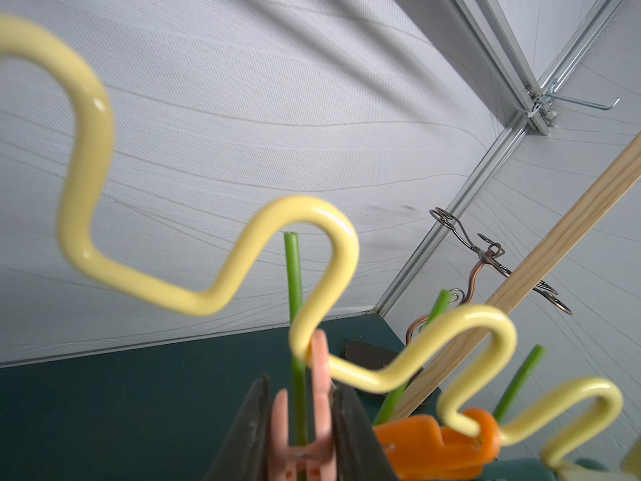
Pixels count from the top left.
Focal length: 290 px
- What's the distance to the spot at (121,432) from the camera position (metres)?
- 0.324 metres
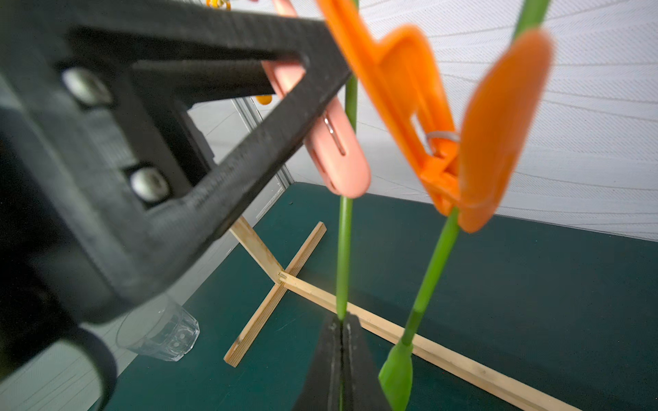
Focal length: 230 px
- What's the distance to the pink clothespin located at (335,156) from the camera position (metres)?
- 0.072 metres
